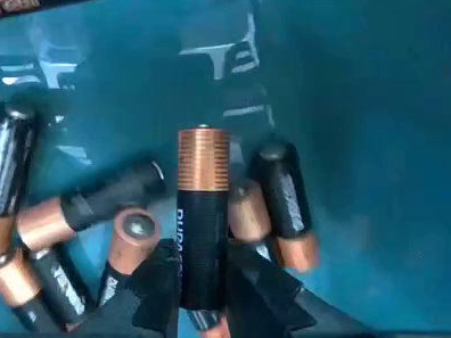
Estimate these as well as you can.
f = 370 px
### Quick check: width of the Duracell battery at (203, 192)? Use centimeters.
Approximately 1.3 centimeters.

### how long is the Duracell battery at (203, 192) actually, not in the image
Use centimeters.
Approximately 4.7 centimeters.

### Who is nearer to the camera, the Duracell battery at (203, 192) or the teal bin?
The Duracell battery.

